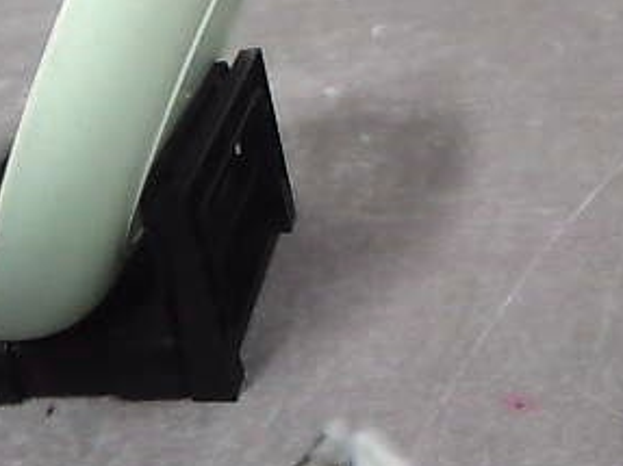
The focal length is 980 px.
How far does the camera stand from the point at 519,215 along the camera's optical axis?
39.0 cm

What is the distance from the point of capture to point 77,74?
239 millimetres

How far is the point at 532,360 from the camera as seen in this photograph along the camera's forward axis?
31.7 centimetres

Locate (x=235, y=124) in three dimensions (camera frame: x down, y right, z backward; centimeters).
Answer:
(-3.7, -2.6, -33.4)

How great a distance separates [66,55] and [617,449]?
185 millimetres

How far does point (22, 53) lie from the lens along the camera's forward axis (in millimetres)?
645

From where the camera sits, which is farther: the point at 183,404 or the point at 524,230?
the point at 524,230

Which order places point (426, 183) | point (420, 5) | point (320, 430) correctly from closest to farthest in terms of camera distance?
point (320, 430) < point (426, 183) < point (420, 5)

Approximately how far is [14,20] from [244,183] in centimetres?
41.7

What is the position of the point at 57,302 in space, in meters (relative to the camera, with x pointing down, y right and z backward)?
(0.020, -0.073, -0.286)

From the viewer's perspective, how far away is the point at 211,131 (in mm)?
310

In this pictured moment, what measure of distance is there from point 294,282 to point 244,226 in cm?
3.3

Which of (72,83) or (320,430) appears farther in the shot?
(320,430)

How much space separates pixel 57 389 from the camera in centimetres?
34.1

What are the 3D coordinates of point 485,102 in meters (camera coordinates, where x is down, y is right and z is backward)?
(-0.064, 0.086, -0.481)

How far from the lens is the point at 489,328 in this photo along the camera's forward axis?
333mm

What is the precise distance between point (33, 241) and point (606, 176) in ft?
0.806

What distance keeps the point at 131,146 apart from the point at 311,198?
0.178m

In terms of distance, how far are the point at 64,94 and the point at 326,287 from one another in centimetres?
15.7

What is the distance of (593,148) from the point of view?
0.425 metres

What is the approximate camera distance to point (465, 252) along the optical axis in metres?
0.375

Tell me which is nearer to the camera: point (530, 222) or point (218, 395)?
point (218, 395)

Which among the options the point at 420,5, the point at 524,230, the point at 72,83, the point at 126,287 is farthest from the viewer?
the point at 420,5
